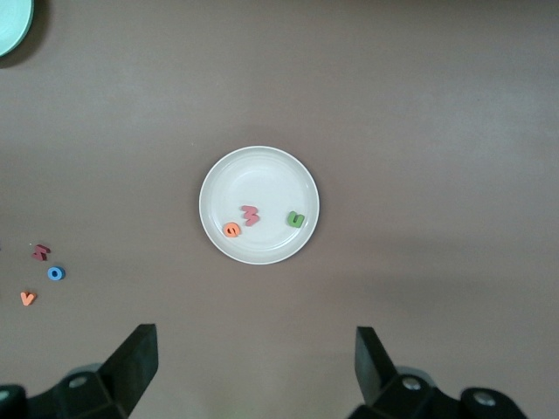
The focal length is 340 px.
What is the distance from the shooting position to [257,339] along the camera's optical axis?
625mm

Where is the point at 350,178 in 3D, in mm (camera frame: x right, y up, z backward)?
(118, 55, -577)

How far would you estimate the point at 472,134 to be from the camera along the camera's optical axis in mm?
565

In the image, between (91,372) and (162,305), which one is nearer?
(91,372)

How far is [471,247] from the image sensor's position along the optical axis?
59.7cm

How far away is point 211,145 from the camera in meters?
0.567

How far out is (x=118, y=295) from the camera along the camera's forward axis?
612 millimetres

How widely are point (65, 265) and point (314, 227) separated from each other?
1.481 feet

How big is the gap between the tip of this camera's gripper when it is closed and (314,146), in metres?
0.443

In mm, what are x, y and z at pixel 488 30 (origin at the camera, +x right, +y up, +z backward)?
(333, 290, -539)

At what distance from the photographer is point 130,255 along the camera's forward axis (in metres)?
0.599

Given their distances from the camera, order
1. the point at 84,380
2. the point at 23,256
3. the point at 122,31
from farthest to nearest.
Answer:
the point at 23,256 > the point at 122,31 > the point at 84,380

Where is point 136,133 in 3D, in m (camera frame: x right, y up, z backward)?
(-0.243, 0.130, -0.563)

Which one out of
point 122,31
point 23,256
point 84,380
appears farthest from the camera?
point 23,256

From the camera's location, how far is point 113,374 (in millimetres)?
113

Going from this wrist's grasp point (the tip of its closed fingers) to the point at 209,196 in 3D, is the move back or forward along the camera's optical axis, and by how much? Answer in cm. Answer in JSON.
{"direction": "forward", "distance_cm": 40.1}

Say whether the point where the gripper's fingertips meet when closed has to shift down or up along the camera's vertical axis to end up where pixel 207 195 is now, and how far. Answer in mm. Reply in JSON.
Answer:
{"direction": "up", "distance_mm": 85}

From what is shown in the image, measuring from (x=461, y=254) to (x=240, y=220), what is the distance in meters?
0.396

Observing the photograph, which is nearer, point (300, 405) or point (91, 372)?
point (91, 372)

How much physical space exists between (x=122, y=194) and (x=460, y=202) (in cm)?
58.5

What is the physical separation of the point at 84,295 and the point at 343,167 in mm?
520

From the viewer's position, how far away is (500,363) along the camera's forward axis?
2.074 ft

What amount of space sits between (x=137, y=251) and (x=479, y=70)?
65.7cm

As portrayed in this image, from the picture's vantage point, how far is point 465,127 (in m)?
0.563

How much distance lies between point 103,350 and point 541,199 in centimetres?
83.9

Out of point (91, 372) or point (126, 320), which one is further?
point (126, 320)

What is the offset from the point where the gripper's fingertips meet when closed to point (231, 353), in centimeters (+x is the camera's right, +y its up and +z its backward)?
(-8.2, -20.7, -46.6)
